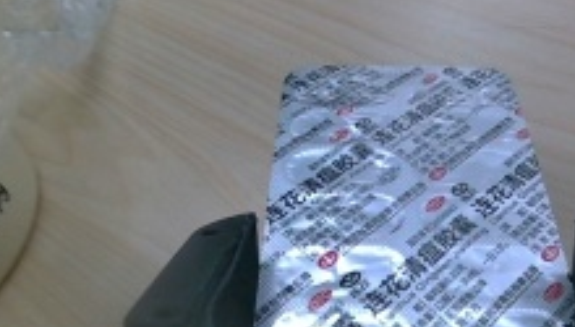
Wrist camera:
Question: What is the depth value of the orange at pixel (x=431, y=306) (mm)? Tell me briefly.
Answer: I can't tell, because I don't see any orange.

Question: The spot at pixel (x=280, y=184) vs the spot at pixel (x=158, y=37): is the first one nearer the camera?
Answer: yes

Question: Find the silver blister pack. Give the pixel, then the depth in mm.
Answer: (x=409, y=247), 88 millimetres

